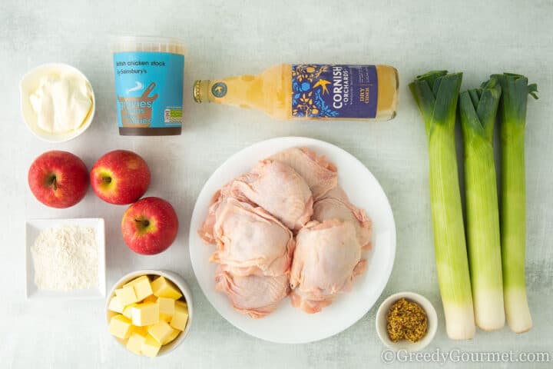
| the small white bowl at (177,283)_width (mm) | 110 |
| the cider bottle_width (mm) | 65 |
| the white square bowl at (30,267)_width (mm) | 110 |
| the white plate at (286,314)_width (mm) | 255 |
